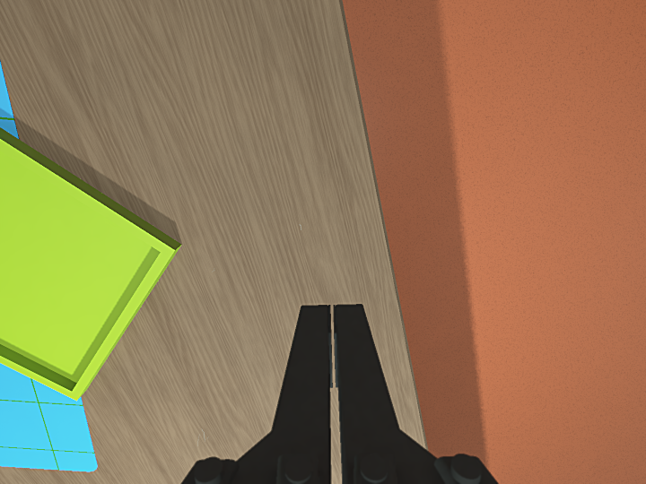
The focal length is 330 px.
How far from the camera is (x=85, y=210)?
0.220 meters

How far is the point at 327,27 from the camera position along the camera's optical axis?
18.4cm

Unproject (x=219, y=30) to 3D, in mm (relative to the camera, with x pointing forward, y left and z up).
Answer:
(186, 59, 120)

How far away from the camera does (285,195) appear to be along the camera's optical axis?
219 mm

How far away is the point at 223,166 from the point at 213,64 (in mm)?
58

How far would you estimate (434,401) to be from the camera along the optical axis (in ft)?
3.794

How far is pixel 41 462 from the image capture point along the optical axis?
31.2 cm

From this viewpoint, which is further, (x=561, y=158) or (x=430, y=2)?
(x=561, y=158)

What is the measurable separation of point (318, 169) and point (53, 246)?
7.62 inches

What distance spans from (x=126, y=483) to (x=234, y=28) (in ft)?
1.345

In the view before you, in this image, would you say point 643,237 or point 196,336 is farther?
point 643,237

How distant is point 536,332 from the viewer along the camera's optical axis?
105.1cm

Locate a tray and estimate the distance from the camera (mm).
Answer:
(67, 270), 236 mm

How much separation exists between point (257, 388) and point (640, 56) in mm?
1104

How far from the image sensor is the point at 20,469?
0.316m

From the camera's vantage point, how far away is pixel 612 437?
1.209 metres

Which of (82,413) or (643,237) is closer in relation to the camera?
(82,413)

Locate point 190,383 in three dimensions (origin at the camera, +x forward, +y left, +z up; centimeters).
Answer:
(27.6, 11.2, -11.9)
